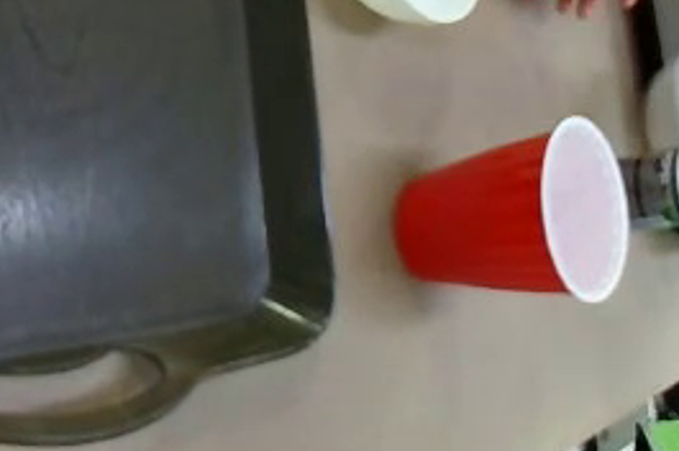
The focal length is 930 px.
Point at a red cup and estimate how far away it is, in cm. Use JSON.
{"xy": [531, 213], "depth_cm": 45.2}
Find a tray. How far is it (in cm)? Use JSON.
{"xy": [1, 108], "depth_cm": 33.8}
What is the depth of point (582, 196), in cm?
51.5
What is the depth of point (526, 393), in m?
0.60
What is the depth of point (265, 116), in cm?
44.2
